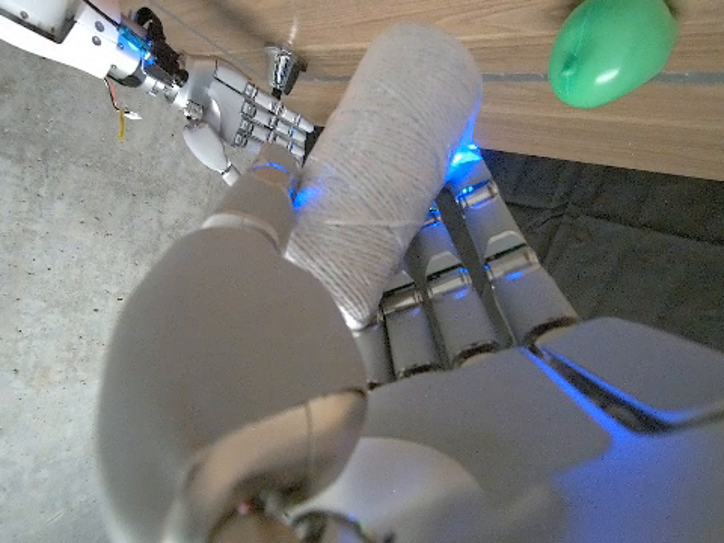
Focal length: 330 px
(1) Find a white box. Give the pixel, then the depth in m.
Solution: White box not visible
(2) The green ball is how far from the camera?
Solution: Approx. 0.26 meters
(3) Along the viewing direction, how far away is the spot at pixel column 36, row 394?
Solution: Approx. 0.72 meters
